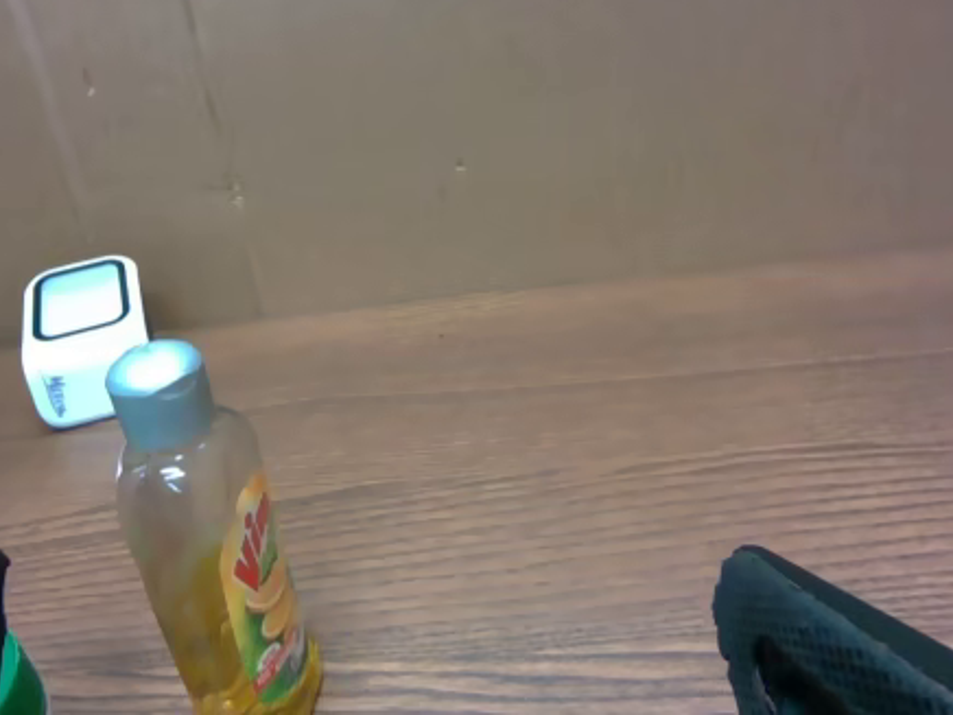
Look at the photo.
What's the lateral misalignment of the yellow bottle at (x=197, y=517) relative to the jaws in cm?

5.9 to the left

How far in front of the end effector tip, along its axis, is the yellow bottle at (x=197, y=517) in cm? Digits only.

11.0

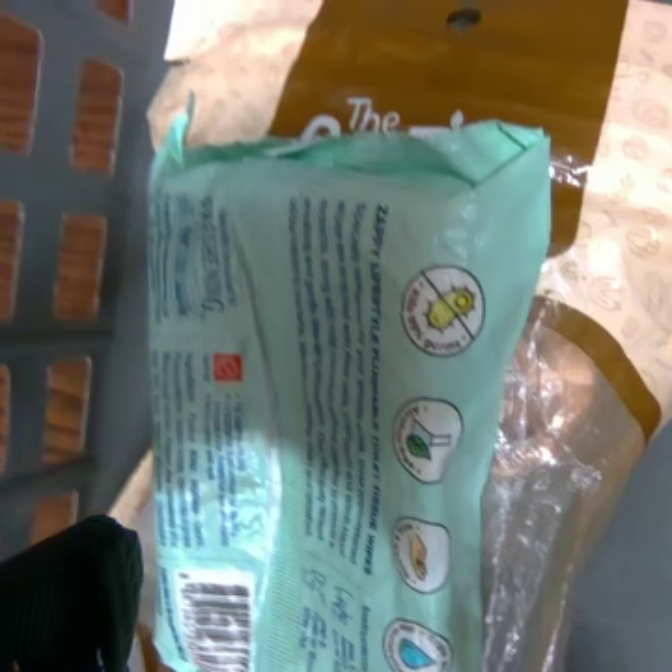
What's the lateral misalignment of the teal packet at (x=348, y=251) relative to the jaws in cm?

1.0 to the left

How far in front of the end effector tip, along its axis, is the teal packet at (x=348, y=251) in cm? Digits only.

1.5

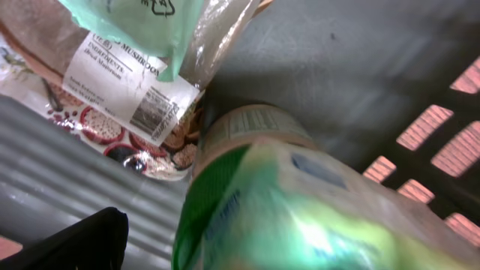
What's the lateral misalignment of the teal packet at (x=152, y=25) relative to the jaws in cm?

2.8 to the left

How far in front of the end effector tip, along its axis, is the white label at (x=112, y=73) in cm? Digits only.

3.0

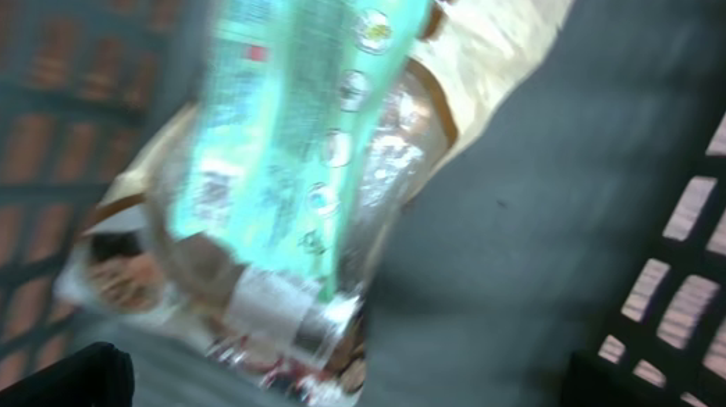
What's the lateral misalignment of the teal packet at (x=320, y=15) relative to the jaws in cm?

0.6 to the left

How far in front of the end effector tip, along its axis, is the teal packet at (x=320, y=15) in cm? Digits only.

8.6

